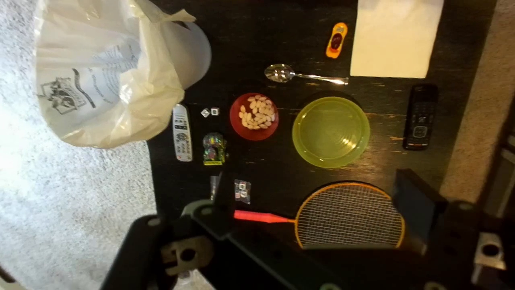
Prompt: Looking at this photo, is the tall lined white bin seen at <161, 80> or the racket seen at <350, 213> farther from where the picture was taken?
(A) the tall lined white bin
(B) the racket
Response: B

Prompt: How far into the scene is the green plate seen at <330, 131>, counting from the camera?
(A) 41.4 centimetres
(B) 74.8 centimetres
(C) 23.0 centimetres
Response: B

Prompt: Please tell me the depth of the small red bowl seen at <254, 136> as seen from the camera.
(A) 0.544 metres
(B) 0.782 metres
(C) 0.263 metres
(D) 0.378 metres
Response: B

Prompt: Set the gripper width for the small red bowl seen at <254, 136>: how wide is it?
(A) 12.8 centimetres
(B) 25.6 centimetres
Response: A

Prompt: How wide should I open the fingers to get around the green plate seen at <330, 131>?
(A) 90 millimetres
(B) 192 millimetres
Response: B

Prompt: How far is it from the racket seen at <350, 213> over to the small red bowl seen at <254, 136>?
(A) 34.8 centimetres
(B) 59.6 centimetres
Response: A

